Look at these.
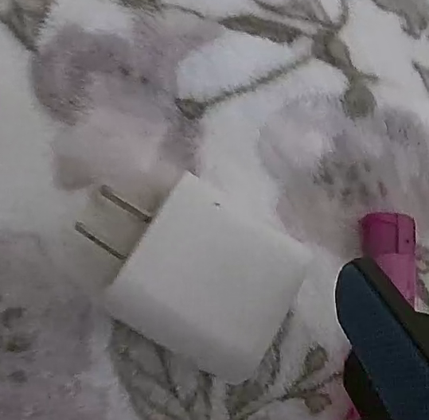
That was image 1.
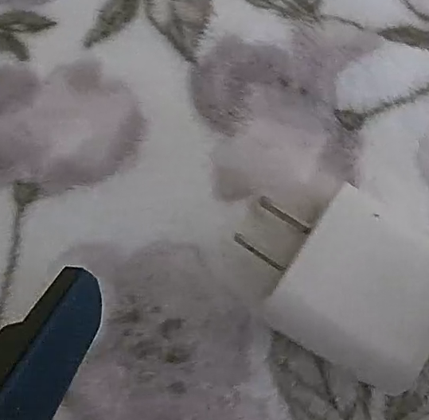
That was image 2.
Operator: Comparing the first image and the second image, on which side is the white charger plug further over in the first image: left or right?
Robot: Left.
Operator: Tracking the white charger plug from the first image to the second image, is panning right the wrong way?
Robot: No.
